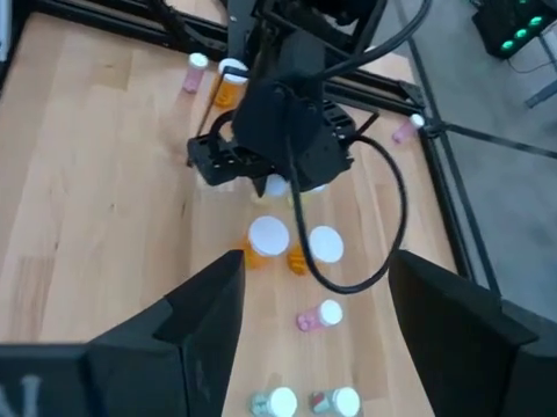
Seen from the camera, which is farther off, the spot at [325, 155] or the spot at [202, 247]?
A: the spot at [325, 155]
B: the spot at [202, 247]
B: the spot at [202, 247]
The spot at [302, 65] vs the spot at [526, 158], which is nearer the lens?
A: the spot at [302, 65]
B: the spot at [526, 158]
A: the spot at [302, 65]
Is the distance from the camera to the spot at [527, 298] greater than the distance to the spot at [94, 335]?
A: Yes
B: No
A: Yes
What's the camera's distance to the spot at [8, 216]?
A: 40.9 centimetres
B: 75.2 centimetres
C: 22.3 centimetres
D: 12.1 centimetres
A: 40.9 centimetres
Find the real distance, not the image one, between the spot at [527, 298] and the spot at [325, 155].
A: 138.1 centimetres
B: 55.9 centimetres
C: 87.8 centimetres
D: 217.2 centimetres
D: 217.2 centimetres
